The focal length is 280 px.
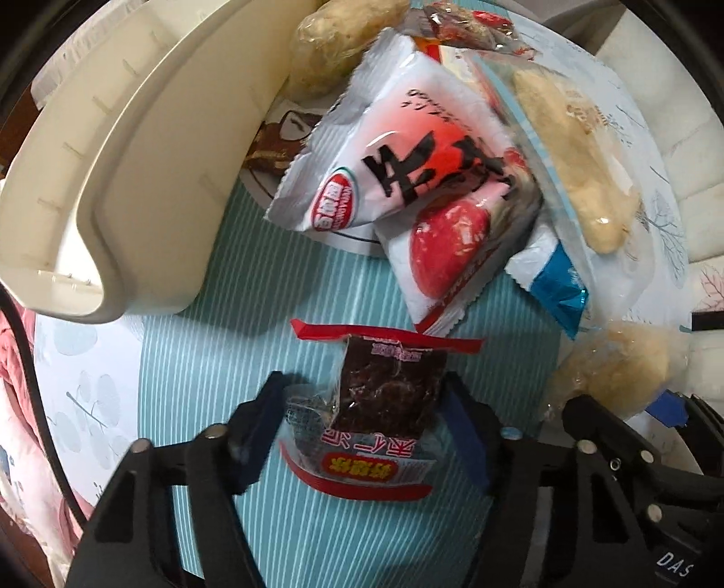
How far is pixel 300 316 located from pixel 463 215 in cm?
8.4

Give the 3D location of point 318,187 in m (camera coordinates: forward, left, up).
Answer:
(0.089, 0.015, 0.041)

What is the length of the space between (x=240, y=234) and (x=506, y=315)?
144 millimetres

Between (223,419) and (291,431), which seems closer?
(291,431)

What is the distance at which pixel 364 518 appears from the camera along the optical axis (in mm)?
119

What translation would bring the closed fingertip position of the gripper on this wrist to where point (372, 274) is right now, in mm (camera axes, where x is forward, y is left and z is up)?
(1, -5, 50)

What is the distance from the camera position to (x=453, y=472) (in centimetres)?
12.1

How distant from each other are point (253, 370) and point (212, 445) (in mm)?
64

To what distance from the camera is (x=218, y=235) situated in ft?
0.438

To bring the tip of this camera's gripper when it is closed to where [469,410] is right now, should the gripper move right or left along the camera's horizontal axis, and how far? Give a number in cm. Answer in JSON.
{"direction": "right", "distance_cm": 3.7}

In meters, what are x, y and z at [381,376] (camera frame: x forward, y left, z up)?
(0.099, -0.007, -0.025)

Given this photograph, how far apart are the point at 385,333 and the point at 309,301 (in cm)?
4.6

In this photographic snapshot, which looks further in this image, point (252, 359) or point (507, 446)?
point (252, 359)

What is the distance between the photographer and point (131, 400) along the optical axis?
0.125 meters

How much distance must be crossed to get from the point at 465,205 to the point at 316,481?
120mm

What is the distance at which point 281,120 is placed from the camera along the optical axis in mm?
126

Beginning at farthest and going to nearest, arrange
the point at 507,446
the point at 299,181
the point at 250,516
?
the point at 250,516 > the point at 299,181 > the point at 507,446

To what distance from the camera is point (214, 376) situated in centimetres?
12.7

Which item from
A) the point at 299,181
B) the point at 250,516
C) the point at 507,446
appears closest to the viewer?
the point at 507,446

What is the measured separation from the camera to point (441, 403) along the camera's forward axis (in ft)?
0.339

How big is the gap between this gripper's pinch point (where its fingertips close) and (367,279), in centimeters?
4.8

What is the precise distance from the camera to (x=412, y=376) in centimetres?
9.9

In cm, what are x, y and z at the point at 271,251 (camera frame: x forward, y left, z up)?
(13.2, 4.5, 2.8)

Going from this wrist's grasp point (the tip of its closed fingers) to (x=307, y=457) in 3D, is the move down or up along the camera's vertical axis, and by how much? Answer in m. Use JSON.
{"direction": "down", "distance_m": 0.025}

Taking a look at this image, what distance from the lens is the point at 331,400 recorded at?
0.340 feet

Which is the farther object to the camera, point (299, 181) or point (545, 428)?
point (545, 428)
